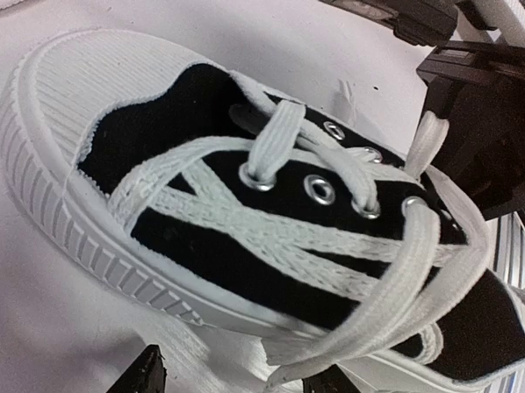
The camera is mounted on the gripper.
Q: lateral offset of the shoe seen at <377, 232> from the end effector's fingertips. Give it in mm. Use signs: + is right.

34

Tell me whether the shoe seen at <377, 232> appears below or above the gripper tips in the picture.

above

